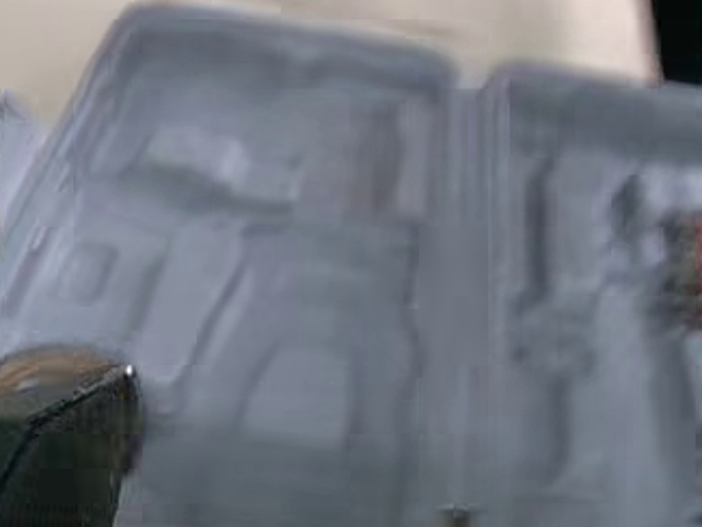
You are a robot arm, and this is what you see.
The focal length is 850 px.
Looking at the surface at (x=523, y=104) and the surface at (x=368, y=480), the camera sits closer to the surface at (x=368, y=480).
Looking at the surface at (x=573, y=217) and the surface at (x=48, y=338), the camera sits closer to the surface at (x=48, y=338).
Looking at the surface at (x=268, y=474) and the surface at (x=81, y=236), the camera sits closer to the surface at (x=268, y=474).
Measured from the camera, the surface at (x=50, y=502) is 0.075 meters away.
